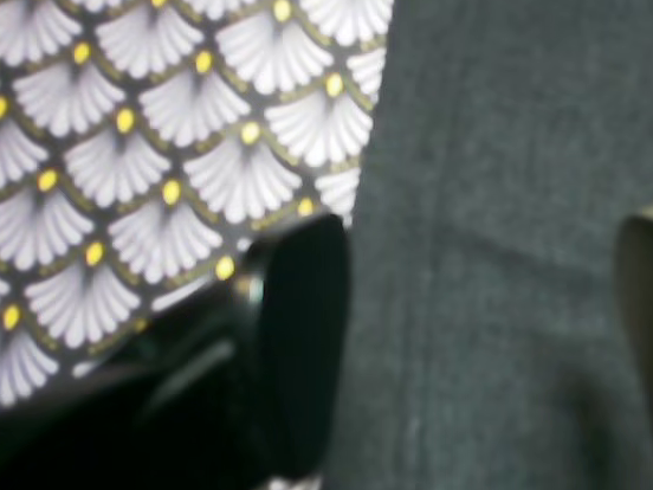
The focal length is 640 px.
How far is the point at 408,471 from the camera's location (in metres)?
0.164

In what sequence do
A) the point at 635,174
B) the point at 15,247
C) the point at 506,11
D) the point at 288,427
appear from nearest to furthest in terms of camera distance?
the point at 288,427
the point at 635,174
the point at 506,11
the point at 15,247

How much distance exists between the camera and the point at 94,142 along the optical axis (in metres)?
0.215

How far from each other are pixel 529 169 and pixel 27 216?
0.145m

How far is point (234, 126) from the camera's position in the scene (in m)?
0.203

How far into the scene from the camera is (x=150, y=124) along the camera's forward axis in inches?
8.30

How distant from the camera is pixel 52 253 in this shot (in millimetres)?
209

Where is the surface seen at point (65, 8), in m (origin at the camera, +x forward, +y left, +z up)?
(0.229, 0.075, 0.071)

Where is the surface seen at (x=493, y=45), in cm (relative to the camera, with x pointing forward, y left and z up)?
(18.7, -4.9, 5.9)

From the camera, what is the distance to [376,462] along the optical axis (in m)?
0.167

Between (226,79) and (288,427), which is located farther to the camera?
(226,79)

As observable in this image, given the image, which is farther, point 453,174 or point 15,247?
point 15,247

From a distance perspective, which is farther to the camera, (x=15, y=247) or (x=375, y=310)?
(x=15, y=247)

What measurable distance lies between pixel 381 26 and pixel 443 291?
0.083 meters

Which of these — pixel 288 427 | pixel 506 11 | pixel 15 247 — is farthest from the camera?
pixel 15 247

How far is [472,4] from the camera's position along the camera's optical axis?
192 millimetres

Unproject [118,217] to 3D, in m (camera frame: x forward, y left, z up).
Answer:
(0.206, 0.056, 0.007)

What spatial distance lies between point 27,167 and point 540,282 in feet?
0.502

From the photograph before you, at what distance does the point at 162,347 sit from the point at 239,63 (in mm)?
140

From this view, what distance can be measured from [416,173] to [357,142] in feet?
0.065

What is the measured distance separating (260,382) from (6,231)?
0.499 ft

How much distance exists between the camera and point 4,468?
0.203 ft

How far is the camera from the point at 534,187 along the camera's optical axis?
0.566ft
